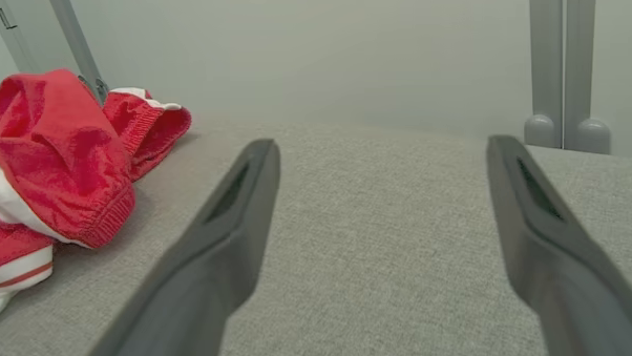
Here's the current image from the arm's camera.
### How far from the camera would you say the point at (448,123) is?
28.9 inches

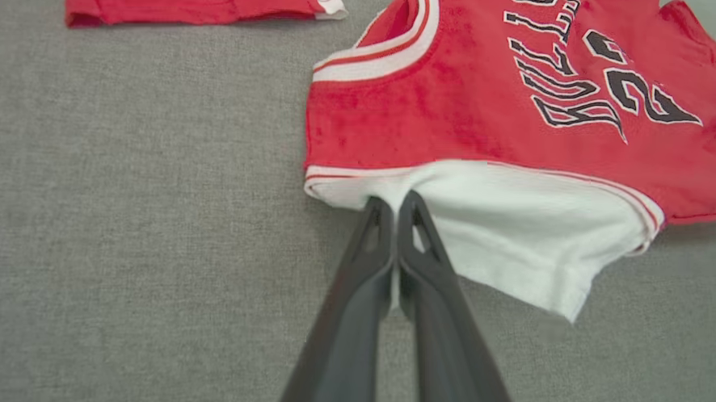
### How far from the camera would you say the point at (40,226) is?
6.9 inches

